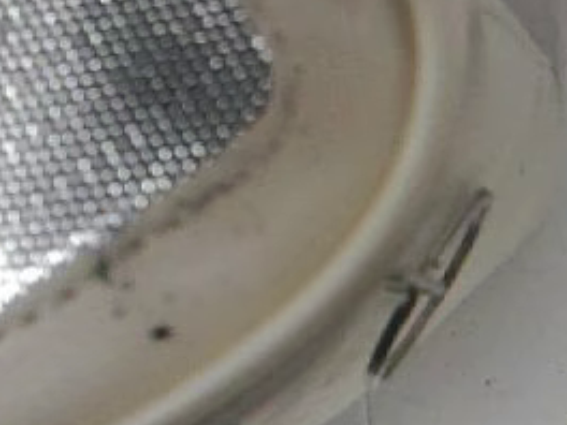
Q: What distance is the spot at (342, 305) from the camera at?
A) 136 mm
B) 84 mm
C) 220 mm
A: B
Q: I'm checking: the spot at (28, 275) further than 50 mm from the camera?
A) No
B) Yes
A: B
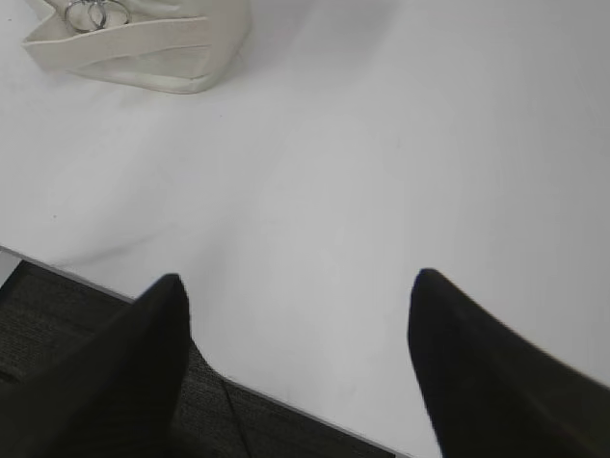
Q: What distance is the spot at (96, 350) from the camera at?
A) 40 mm
B) 177 mm
C) 373 mm
D) 84 mm
A: D
Q: I'm checking: the spot at (479, 436) further than 200 mm from the camera?
A) Yes
B) No
A: B
